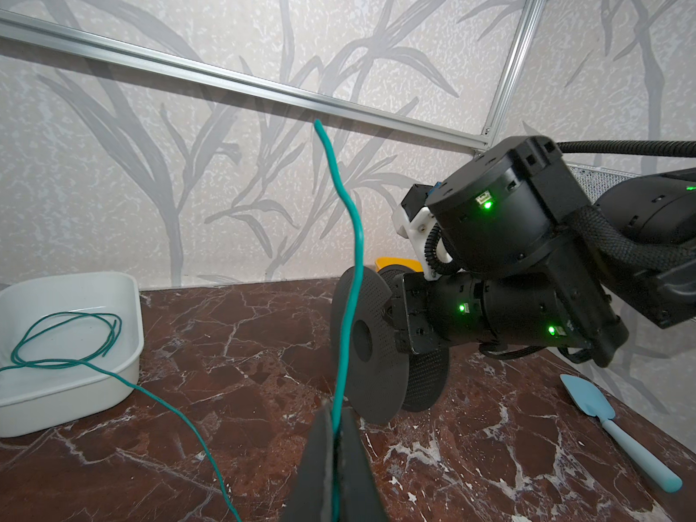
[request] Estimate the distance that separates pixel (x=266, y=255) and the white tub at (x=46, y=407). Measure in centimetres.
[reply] Close to 46.0 cm.
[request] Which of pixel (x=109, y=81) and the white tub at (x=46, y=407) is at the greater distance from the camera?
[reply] Probably pixel (x=109, y=81).
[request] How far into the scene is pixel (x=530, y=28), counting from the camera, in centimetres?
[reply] Roughly 77.5 cm.
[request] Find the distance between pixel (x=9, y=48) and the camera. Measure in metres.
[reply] About 0.390 m from the camera.
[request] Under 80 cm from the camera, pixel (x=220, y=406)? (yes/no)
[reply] Yes.
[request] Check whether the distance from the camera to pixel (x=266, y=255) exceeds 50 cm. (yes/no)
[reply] Yes.
